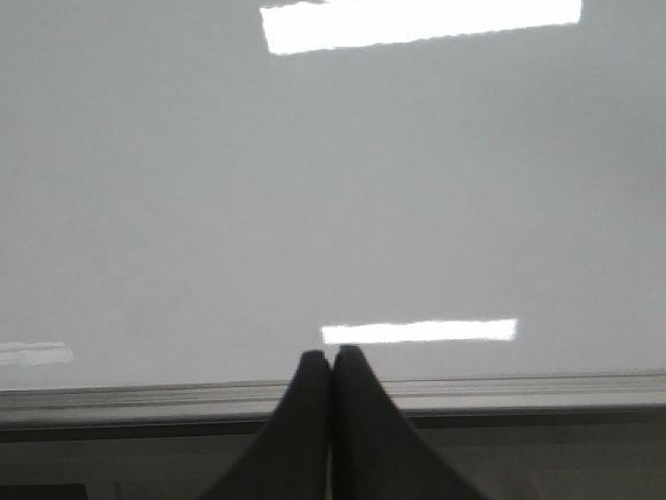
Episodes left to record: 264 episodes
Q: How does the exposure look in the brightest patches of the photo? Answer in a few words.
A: Overexposed, washed-out white
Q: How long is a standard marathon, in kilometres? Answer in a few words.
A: About 42.2 kilometres
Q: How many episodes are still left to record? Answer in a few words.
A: 264 episodes
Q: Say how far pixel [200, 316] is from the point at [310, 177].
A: 10.3 cm
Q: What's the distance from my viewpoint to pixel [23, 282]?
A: 34.9 cm
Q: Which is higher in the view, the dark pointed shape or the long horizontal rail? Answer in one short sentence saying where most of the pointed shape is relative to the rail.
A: The rail is higher, and most of the dark pointed shape is below it.
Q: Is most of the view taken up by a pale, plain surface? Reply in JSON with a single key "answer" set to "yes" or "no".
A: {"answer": "yes"}
